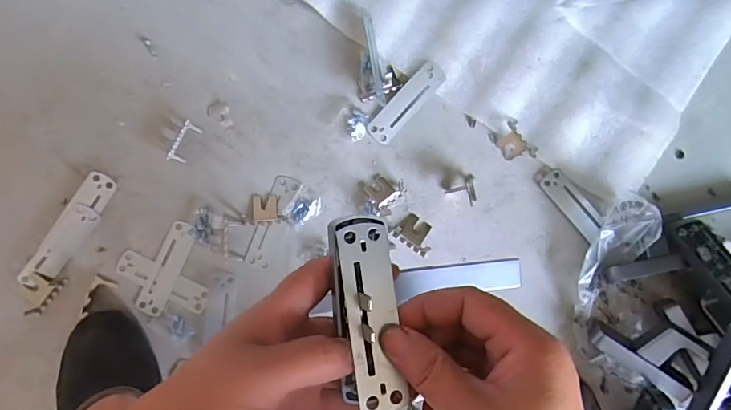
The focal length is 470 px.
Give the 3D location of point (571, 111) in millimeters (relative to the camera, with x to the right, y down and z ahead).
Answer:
(211, -95, 482)

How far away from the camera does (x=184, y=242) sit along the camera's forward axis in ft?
1.552

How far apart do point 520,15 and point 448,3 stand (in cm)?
7.3

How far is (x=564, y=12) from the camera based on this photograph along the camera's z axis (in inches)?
19.13

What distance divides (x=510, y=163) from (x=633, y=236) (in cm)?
13.5

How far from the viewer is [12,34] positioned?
467 millimetres

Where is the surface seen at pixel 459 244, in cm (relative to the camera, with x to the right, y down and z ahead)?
(9.7, 4.1, 48.8)

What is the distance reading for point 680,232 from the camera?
46.1 centimetres

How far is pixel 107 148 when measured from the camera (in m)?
0.471

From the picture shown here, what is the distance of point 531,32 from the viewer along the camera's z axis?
1.566 feet

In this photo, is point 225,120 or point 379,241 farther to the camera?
point 225,120

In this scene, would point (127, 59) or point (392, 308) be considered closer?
point (392, 308)

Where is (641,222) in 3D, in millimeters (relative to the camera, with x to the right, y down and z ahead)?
(258, 17, 441)

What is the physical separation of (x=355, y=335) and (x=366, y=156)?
0.886 feet

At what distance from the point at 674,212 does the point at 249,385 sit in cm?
46.5

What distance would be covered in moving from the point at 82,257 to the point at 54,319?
0.216 feet

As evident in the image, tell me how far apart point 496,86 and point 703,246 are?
9.89 inches

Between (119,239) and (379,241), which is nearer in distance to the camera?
(379,241)

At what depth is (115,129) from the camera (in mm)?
473

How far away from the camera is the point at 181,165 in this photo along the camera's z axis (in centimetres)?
47.6

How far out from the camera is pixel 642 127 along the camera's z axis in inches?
18.88
